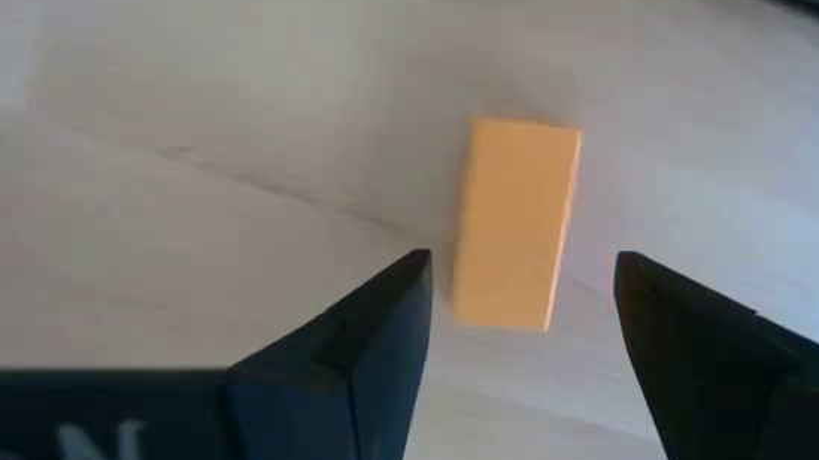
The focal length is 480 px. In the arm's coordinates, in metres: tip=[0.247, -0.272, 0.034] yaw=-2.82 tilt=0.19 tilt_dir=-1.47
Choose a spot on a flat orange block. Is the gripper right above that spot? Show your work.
Flat orange block: pixel (518, 223)
Going straight down, the gripper lands at: (508, 239)
Offset right in the image ≈ 0.003 m
Offset up in the image ≈ 0.004 m
Image right, in the arm's axes = (cos(yaw), sin(yaw)) = (cos(-2.82), sin(-2.82)) = (-0.949, -0.316)
Image up, in the arm's axes = (-sin(yaw), cos(yaw)) = (0.316, -0.949)
Move = offset right × image right + offset up × image up = 0.003 × (-0.949, -0.316) + 0.004 × (0.316, -0.949) = (-0.002, -0.005) m
New position = tip + move = (0.247, -0.272) + (-0.002, -0.005) = (0.245, -0.277) m
Length of the move = √((-0.002)² + (-0.005)²) = 0.005 m
Lined up (within 0.02 m)? 0.005 < 0.02, so yes
